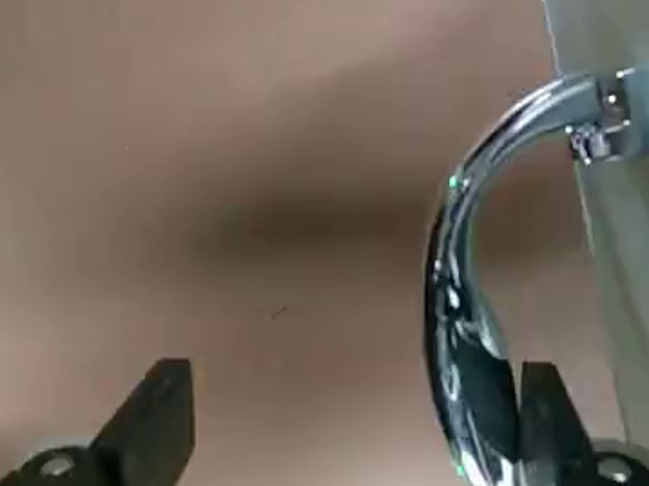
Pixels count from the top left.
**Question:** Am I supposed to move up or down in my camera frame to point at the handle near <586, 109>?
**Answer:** Up.

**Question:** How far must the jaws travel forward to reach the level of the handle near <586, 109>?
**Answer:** 3.4 centimeters.

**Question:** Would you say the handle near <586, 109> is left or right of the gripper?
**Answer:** Right.

